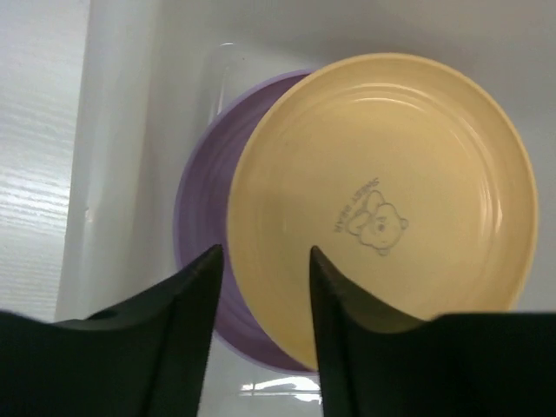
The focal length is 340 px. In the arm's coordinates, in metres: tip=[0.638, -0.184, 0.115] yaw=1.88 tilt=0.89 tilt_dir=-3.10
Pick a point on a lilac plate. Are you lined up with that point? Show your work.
Lilac plate: pixel (201, 203)
Going straight down, the gripper lands at: (229, 231)
Gap right in the picture ≈ -0.020 m
Gap up in the picture ≈ 0.019 m
Picture right, in the arm's axes = (cos(yaw), sin(yaw)) = (cos(1.88), sin(1.88)) = (-0.304, 0.953)
Picture up, in the arm's axes = (-sin(yaw), cos(yaw)) = (-0.953, -0.304)
Move = gap right · picture right + gap up · picture up = -0.020 · (-0.304, 0.953) + 0.019 · (-0.953, -0.304) = (-0.012, -0.025) m
Target = tip + move = (0.638, -0.184) + (-0.012, -0.025) = (0.626, -0.209) m
Length of the move = √((-0.012)² + (-0.025)²) = 0.028 m
Lined up (within 0.02 m)? 0.028 ≥ 0.02, so no
